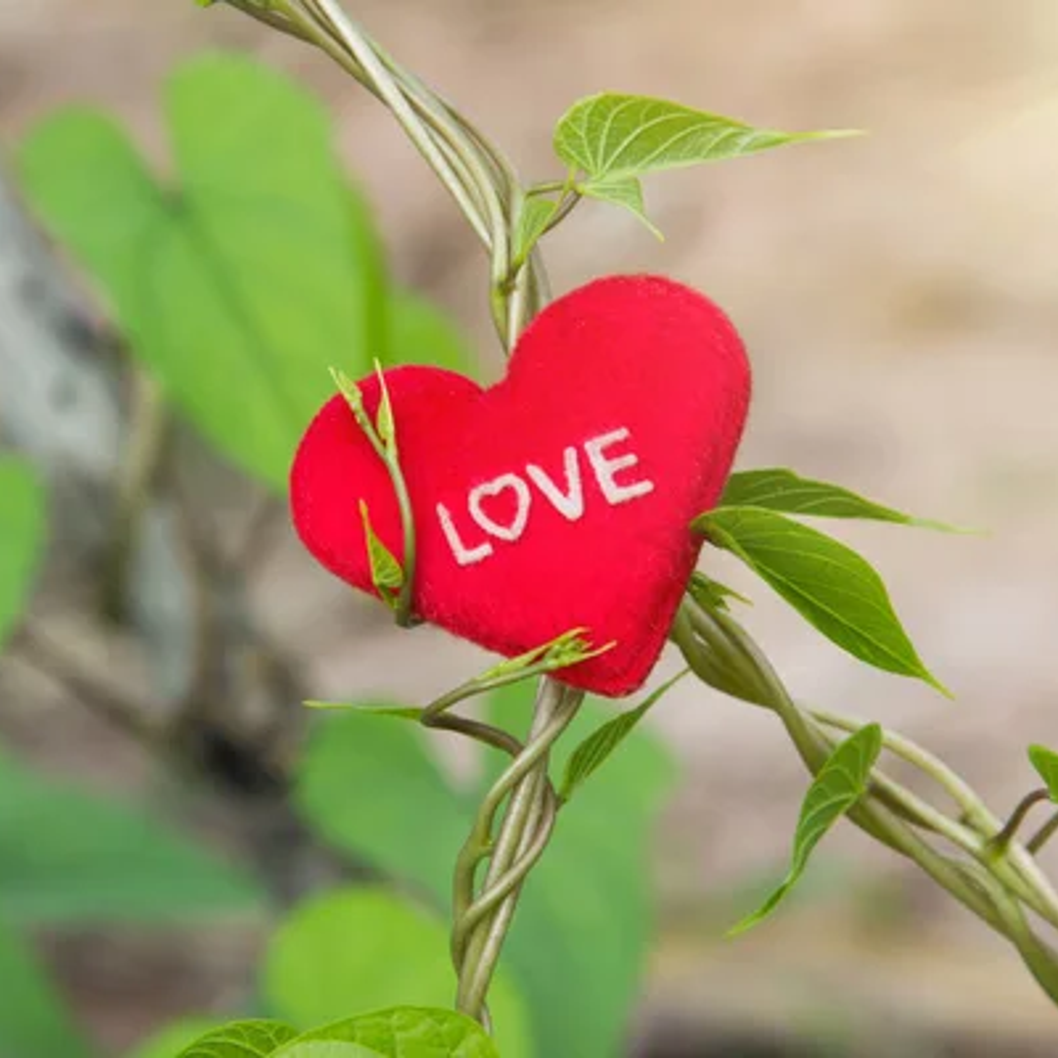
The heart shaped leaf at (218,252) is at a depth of 486 mm.
